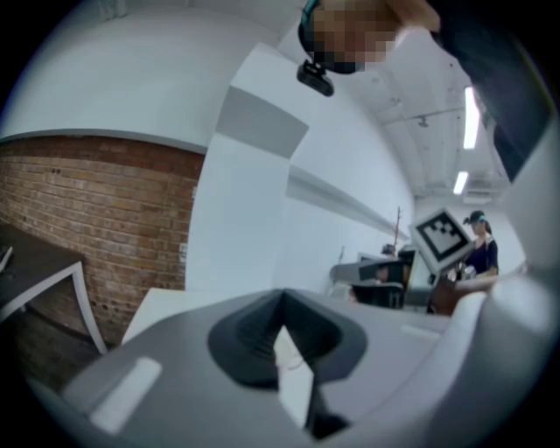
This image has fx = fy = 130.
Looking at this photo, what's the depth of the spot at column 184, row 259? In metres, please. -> Close to 0.605 m.
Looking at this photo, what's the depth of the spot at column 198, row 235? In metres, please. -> Close to 0.481 m.
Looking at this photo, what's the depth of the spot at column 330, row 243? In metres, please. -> Close to 1.173 m.
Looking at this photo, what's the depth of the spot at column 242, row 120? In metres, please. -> Close to 0.470 m.
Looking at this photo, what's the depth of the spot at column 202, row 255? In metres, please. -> Close to 0.492 m.
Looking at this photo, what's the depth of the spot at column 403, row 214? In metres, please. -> Close to 2.434 m.
